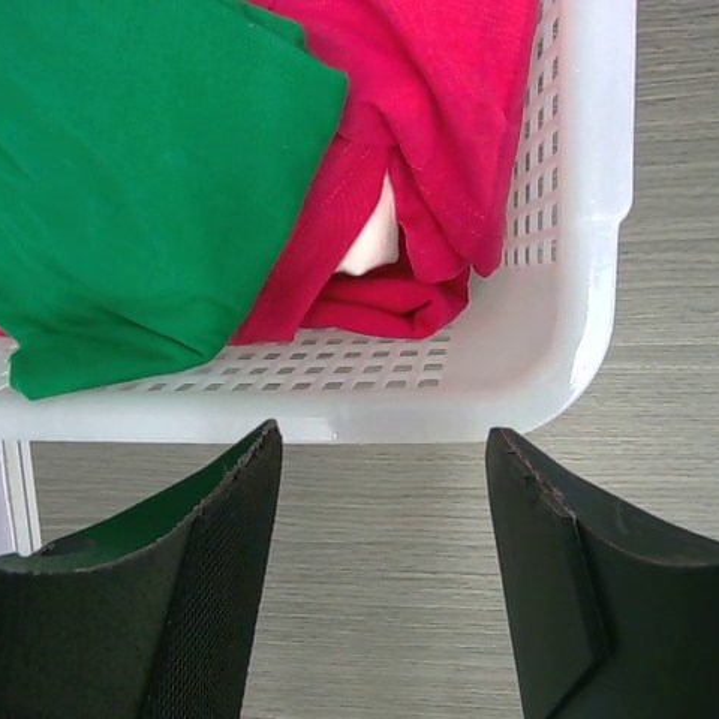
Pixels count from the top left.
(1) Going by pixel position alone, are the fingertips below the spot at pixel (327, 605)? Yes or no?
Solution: No
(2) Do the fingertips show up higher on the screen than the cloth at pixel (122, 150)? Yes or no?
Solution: No
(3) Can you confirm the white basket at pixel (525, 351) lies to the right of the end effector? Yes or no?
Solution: Yes
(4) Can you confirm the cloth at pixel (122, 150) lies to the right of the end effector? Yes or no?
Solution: No
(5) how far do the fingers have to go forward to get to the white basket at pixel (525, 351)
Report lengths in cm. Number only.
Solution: 3.3
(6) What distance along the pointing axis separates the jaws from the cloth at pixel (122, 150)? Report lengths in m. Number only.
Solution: 0.080
